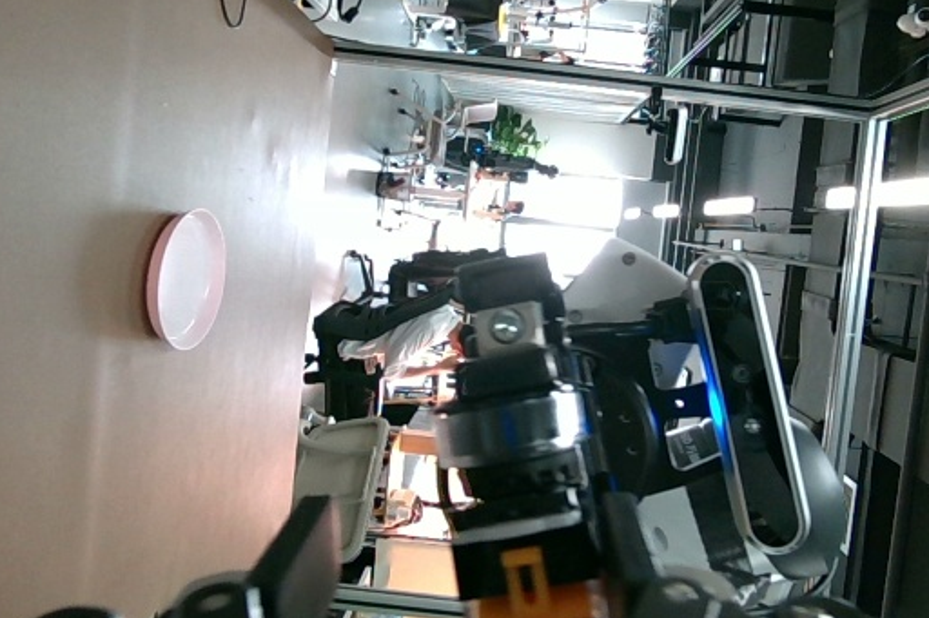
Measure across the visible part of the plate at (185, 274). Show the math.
Actual size ~ 17.9 cm
Edges: (178, 349), (193, 210)
Size in the image = sqrt((193 - 178)**2 + (349 - 210)**2) = 140 px
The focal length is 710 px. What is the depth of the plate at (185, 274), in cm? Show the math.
Depth = focal length * actual size / size in the image = 710 * 17.9 / 140 = 90.8 cm
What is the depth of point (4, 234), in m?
0.58
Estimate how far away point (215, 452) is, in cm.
109.1
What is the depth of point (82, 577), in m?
0.76
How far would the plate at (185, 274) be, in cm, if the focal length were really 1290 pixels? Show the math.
Depth = focal length * actual size / size in the image = 1290 * 17.9 / 140 = 164.9 cm
